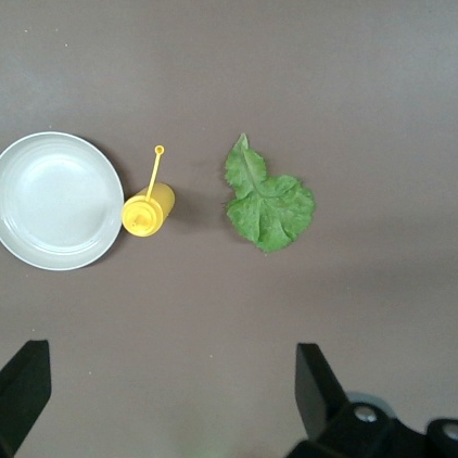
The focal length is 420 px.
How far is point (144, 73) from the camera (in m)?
0.585
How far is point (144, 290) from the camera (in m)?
0.635
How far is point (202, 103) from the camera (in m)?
0.590
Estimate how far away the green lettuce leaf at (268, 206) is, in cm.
61.7
